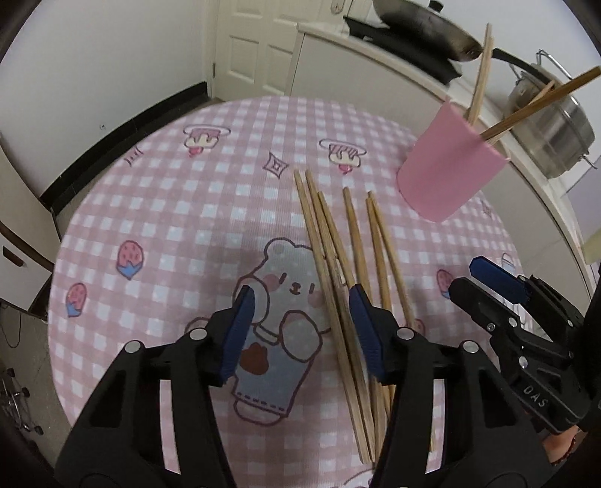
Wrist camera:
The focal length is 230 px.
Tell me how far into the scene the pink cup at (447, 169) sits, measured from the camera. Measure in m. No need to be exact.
I'd estimate 0.17 meters.
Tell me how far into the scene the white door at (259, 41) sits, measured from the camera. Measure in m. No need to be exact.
I'd estimate 0.89 meters.
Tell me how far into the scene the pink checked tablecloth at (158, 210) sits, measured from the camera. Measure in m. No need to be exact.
I'd estimate 0.16 meters.
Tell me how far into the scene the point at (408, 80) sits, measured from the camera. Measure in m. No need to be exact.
I'd estimate 0.33 meters.
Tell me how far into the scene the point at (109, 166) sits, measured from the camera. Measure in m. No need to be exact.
I'd estimate 0.94 meters.
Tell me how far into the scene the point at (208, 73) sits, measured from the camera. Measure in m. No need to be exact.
I'd estimate 1.21 meters.
